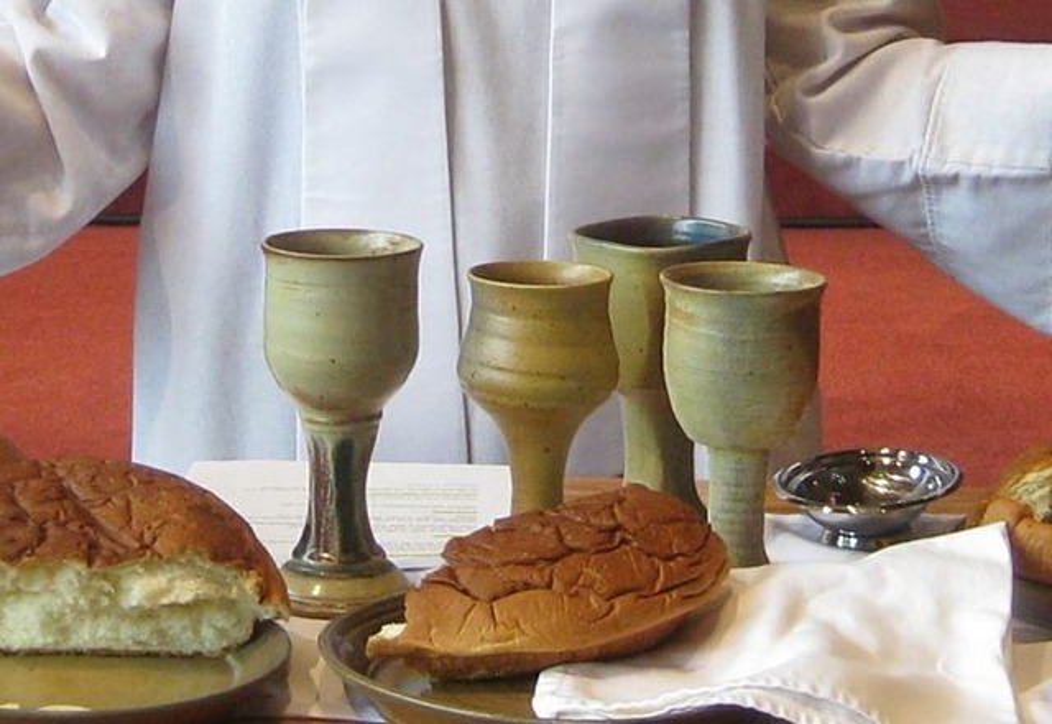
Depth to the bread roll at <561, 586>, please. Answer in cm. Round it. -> 148
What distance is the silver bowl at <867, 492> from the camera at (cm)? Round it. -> 174
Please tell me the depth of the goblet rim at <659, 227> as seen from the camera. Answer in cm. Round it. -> 172
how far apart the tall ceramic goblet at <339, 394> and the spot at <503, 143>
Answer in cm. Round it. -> 51
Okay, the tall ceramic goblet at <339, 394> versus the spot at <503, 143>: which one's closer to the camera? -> tall ceramic goblet at <339, 394>
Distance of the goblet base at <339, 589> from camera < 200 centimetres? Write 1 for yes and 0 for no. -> 1
